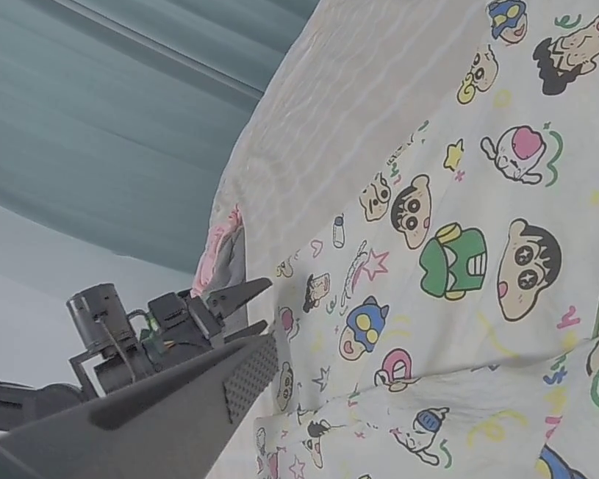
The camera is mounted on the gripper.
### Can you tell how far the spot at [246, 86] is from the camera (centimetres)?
roughly 171.3 centimeters

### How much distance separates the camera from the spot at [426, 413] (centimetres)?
roughly 18.0 centimeters

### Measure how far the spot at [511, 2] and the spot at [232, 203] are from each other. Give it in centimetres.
roughly 104.8 centimeters

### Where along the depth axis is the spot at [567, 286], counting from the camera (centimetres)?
roughly 15.2 centimeters

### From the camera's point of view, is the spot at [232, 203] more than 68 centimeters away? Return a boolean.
true

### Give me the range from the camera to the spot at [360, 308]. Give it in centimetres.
roughly 32.6 centimeters

